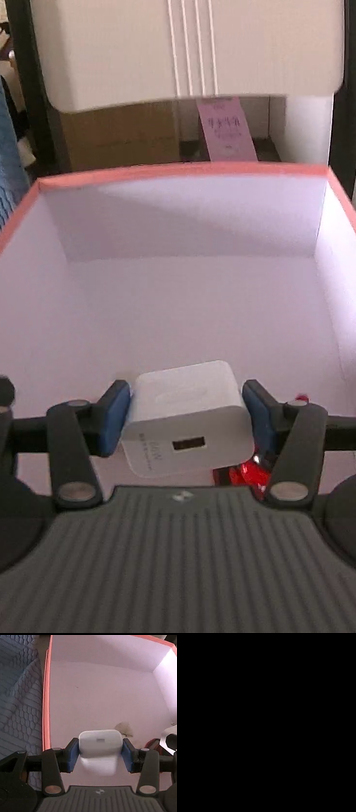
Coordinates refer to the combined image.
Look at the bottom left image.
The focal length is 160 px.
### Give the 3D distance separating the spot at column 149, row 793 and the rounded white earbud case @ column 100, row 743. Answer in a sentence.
A straight line from the spot at column 149, row 793 to the rounded white earbud case @ column 100, row 743 would be 2.9 inches long.

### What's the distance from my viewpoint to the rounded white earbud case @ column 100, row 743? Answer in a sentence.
From the lens, the rounded white earbud case @ column 100, row 743 is about 5.1 inches away.

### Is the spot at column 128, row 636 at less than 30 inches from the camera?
Yes.

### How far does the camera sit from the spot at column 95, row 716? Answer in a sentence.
In camera coordinates, the spot at column 95, row 716 has a depth of 12.6 inches.

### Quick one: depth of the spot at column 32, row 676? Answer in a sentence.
The range from the camera to the spot at column 32, row 676 is 12.8 inches.

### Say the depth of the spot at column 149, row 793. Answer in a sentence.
The camera sees the spot at column 149, row 793 at a depth of 2.4 inches.

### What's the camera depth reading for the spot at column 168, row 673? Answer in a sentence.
Relative to the camera, the spot at column 168, row 673 sits at a depth of 14.1 inches.

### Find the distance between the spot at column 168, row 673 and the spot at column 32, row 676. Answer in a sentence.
Measured in 3D, the distance from the spot at column 168, row 673 to the spot at column 32, row 676 is 12.8 inches.

